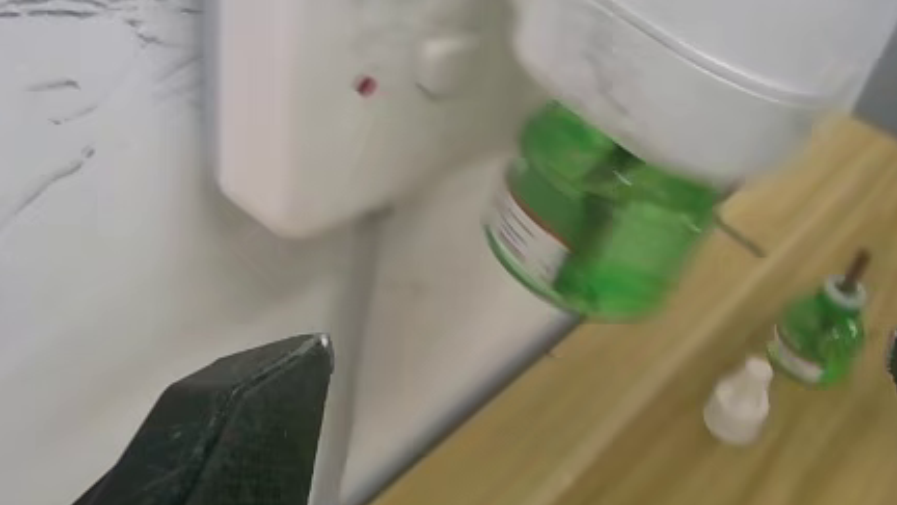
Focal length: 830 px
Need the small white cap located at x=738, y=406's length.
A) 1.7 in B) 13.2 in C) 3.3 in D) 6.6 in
A
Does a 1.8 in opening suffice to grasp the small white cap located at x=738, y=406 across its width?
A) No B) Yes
B
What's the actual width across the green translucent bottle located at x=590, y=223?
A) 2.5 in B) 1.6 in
B
